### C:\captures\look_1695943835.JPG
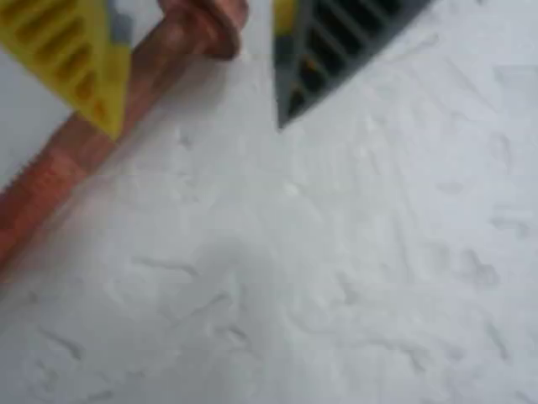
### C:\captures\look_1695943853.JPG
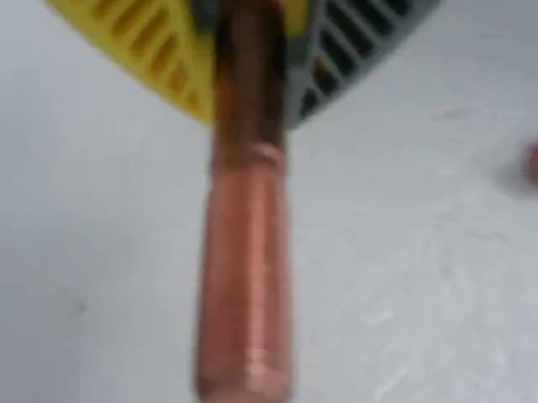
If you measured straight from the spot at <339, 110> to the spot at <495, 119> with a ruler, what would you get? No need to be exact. 85mm
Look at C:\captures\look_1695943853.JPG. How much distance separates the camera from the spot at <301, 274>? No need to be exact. 208mm
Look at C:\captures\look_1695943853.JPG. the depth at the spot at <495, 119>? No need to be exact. 200mm
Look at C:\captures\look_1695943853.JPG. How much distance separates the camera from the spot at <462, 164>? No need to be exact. 204mm
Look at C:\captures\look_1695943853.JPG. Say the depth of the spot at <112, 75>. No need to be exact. 165mm
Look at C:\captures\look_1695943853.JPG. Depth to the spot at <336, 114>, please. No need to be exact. 186mm
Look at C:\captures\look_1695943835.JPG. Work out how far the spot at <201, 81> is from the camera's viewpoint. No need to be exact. 146mm
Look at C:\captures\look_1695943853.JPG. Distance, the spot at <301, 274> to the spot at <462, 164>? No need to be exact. 104mm
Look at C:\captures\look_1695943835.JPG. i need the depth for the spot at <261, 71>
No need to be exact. 145mm
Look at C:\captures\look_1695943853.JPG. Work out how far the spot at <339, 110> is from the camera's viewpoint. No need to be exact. 186mm
